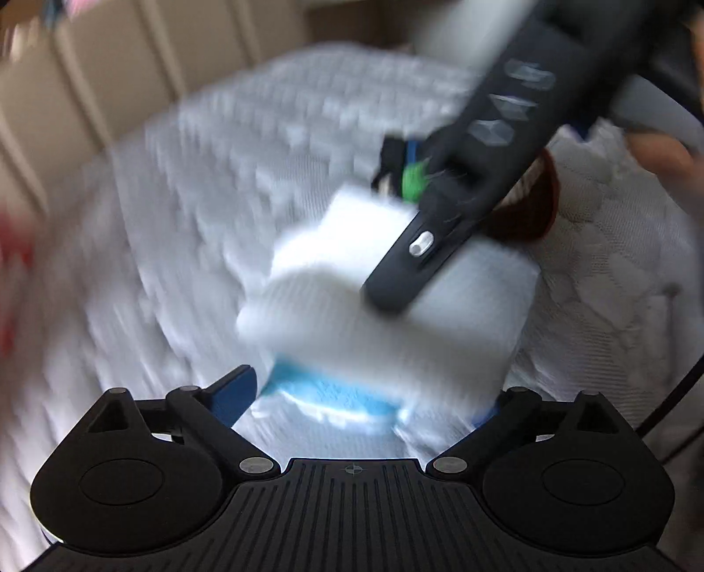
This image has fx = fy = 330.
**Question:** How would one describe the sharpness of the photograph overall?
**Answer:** Much of the scene is blurred, while the black gripper at the bottom edge appears comparatively sharp.

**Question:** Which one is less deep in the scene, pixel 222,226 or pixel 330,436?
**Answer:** Pretty sure it's pixel 330,436.

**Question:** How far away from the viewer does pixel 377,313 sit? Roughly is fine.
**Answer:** The camera is 0.14m from pixel 377,313.

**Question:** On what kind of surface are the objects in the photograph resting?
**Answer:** The objects are resting on a pale, quilted surface that resembles a mattress.

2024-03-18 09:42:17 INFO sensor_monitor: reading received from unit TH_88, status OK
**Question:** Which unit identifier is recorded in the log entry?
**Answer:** TH_88

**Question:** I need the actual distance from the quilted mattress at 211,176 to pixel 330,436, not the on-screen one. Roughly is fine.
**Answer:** My estimate is 0.30m.

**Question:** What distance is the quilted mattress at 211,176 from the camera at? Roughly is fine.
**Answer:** Around 0.33m.

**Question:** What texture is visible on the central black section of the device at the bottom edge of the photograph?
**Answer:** Parallel vertical ridges

